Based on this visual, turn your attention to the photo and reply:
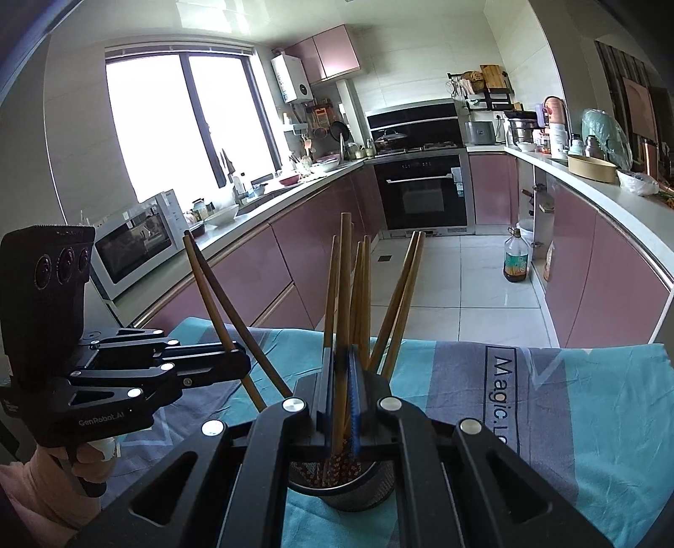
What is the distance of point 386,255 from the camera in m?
2.153

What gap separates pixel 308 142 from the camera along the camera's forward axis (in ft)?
6.728

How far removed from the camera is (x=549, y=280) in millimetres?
990

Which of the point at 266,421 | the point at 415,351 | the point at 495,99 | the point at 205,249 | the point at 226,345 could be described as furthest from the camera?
the point at 495,99

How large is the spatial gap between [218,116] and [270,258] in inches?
54.26

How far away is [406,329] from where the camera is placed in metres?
1.368

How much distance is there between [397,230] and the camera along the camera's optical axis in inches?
91.84

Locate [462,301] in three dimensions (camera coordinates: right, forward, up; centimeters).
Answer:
(73.3, 140.8, -5.9)

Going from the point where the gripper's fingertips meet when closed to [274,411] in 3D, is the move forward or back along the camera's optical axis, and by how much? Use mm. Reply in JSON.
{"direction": "back", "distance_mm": 56}

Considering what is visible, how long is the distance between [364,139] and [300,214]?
1.638 meters

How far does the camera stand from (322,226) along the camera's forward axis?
4.943ft

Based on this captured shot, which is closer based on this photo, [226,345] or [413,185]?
[226,345]

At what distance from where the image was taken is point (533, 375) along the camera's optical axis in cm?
21.1

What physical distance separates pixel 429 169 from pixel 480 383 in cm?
206.2

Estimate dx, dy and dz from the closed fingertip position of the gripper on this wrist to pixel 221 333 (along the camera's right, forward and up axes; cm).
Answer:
(-6.7, 0.5, 1.3)

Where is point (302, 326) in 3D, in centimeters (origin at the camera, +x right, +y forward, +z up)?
(-18.8, 131.7, -17.9)

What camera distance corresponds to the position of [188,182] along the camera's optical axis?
134.1cm

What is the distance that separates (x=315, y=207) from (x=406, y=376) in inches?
51.97

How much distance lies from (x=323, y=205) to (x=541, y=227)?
1354mm

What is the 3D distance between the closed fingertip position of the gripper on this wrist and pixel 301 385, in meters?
0.041

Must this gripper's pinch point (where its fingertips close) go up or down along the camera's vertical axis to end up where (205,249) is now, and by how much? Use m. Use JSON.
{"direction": "up", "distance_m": 0.176}

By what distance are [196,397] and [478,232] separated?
7.605ft

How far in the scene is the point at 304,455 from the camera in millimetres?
64

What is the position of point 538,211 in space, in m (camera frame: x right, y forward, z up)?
(1.161, 1.115, 0.463)

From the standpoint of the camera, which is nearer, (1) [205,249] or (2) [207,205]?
(1) [205,249]

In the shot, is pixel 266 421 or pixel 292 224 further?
pixel 292 224

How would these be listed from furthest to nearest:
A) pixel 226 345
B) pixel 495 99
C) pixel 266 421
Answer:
1. pixel 495 99
2. pixel 226 345
3. pixel 266 421
